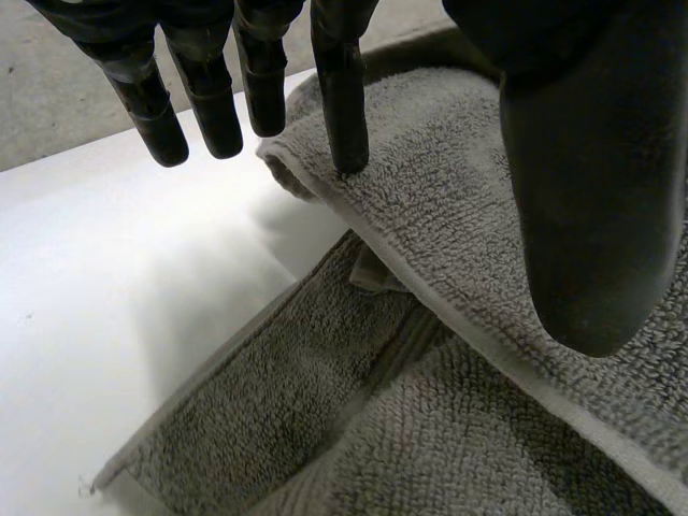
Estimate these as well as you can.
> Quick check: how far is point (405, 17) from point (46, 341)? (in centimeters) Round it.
73 cm
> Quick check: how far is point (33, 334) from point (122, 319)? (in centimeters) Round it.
5 cm
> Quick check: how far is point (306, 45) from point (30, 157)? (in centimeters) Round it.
41 cm
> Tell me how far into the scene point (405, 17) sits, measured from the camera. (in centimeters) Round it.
72 cm
